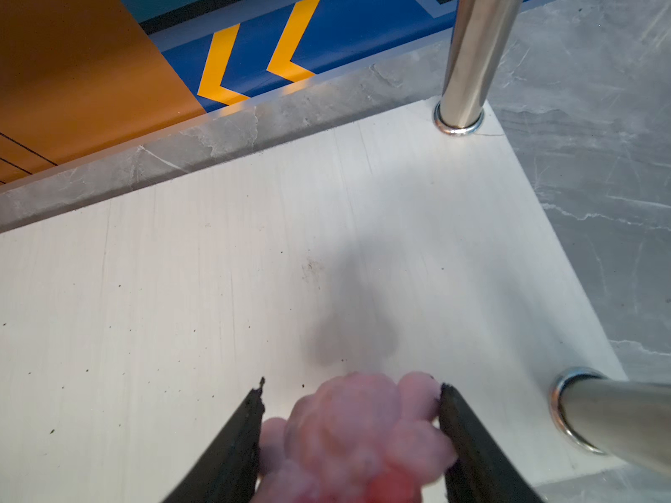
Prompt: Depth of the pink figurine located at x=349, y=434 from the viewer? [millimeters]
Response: 75 millimeters

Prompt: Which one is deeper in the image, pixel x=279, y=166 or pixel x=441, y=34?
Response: Pixel x=441, y=34

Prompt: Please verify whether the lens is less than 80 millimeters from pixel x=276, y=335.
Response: No

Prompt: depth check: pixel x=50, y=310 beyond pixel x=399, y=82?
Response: No

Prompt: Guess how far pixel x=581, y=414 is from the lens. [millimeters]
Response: 107 millimeters

